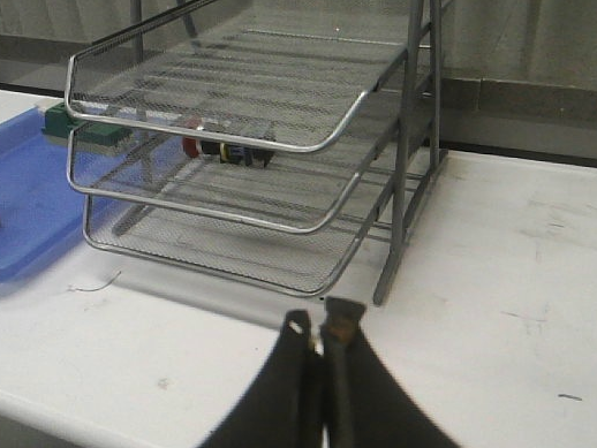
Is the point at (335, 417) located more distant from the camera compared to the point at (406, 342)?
nope

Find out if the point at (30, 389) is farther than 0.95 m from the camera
nope

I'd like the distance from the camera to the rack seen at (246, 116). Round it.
Somewhere near 0.44 m.

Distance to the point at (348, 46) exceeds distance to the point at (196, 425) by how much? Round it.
Approximately 0.17 m.

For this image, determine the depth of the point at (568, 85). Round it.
Maybe 0.61 m.

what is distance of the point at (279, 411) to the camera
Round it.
Depth: 0.08 m.

